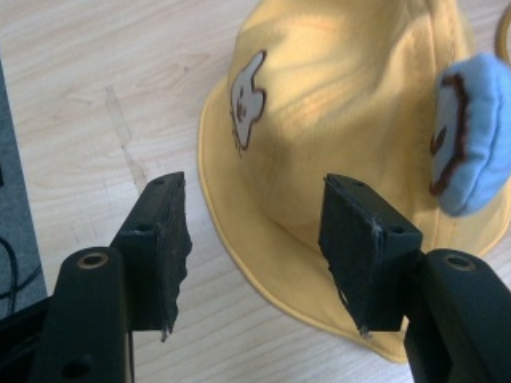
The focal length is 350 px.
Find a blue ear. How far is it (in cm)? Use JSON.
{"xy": [478, 143], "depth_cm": 8.3}
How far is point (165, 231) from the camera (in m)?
0.08
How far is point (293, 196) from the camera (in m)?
0.15
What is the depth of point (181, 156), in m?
0.25
